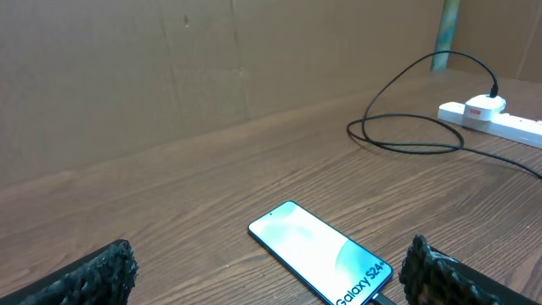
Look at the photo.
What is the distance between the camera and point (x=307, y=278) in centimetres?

Approx. 27.8 centimetres

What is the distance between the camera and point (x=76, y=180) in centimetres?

Approx. 50.2 centimetres

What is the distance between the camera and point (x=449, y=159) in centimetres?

Approx. 45.8 centimetres

